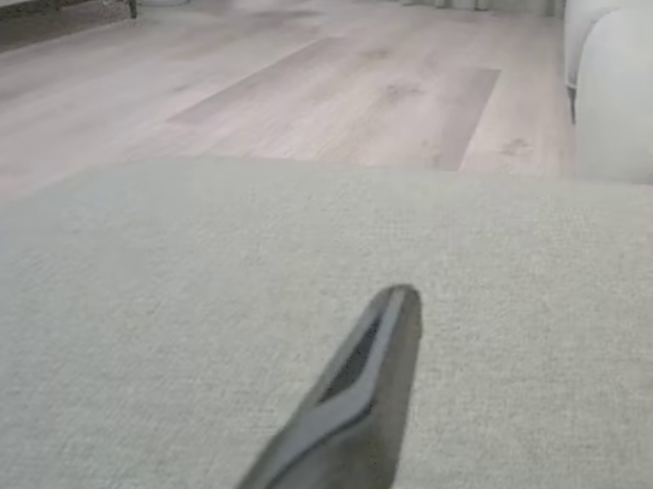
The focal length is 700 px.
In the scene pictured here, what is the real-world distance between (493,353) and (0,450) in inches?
6.85

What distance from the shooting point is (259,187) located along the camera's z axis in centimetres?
47.6

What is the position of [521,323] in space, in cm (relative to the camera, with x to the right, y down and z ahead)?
(8.3, 3.5, 29.5)

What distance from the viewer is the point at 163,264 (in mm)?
382

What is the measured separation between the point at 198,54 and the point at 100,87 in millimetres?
458

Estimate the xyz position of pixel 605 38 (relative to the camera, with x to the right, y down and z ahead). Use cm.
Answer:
(51.8, -40.0, 124.6)

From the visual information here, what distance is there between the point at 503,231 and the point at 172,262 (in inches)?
6.65

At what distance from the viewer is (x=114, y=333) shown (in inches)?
12.89

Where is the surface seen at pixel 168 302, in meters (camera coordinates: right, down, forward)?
(-0.067, 0.026, 0.343)

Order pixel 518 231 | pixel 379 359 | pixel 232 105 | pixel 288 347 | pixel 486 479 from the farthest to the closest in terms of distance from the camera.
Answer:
pixel 232 105
pixel 518 231
pixel 288 347
pixel 486 479
pixel 379 359

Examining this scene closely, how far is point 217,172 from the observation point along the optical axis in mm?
509

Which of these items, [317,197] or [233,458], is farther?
[317,197]

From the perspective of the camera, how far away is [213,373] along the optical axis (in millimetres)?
292

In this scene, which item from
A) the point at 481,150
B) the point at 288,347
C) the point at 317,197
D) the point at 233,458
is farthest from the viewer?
the point at 481,150

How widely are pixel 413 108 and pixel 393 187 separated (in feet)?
5.018

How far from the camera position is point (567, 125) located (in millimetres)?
1812

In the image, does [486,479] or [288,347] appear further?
[288,347]

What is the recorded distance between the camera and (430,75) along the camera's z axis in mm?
2274

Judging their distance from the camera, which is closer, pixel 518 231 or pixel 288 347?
pixel 288 347

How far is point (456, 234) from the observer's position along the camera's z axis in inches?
15.03

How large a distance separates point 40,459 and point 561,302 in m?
0.206

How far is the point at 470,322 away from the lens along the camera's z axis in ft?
0.989

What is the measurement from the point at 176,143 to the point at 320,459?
1.661 m
